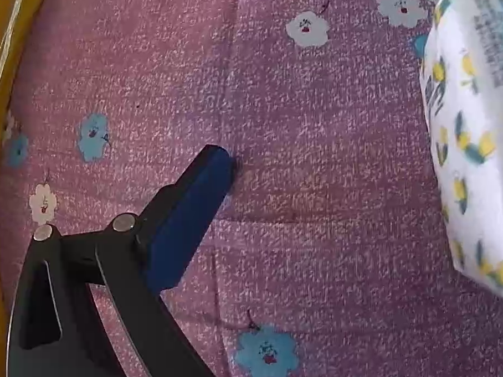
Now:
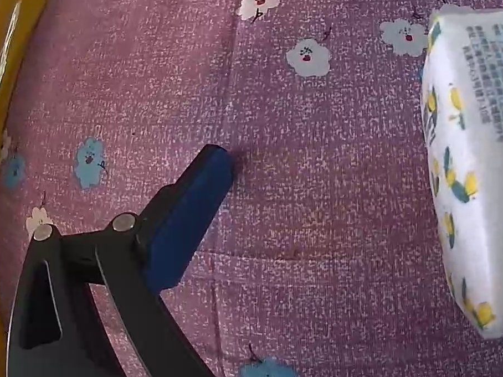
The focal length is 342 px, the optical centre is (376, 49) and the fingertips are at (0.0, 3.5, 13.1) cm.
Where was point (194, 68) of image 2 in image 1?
[196, 41]
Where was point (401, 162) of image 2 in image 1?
[396, 127]
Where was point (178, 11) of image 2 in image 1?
out of view
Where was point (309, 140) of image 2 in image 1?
[308, 107]
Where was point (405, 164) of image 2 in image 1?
[399, 129]
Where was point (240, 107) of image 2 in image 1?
[241, 76]
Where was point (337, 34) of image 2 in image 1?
[335, 6]
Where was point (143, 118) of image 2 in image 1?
[147, 91]
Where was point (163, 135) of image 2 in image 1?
[167, 107]
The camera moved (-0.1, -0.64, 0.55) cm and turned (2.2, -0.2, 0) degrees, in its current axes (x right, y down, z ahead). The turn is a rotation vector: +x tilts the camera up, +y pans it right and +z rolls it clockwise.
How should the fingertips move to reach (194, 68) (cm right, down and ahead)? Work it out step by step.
Same point in image 1: (196, 41)
Lens distortion: too large to triangulate
Depth ≈ 13.2 cm
Right of the camera ≈ -7.8 cm
Down from the camera ≈ 0.8 cm
From the fingertips = (right, down, depth) - fingertips = (-7.8, 0.8, 13.2) - (0.0, 3.5, 13.1) = (-7.8, -2.7, 0.1) cm
If I closed now, would that point be between the fingertips? no
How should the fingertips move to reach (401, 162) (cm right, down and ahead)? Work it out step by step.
Same point in image 1: (396, 127)
Lens distortion: too large to triangulate
Depth ≈ 11.2 cm
Right of the camera ≈ 0.9 cm
Down from the camera ≈ 3.9 cm
From the fingertips = (right, down, depth) - fingertips = (0.9, 3.9, 11.2) - (0.0, 3.5, 13.1) = (0.9, 0.4, -1.9) cm
If I closed now, would that point be between the fingertips? yes
